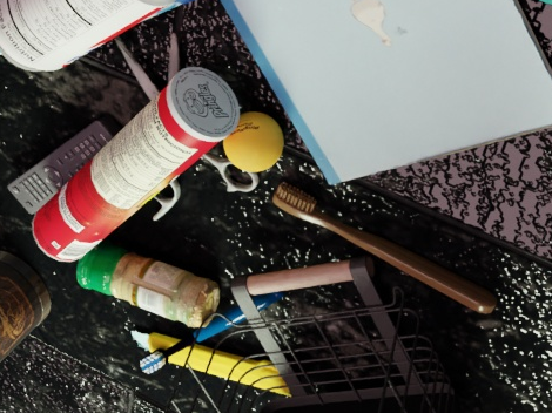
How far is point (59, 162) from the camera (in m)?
0.826
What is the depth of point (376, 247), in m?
0.720
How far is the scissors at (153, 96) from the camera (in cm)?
76.8
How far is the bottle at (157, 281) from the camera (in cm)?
84.1
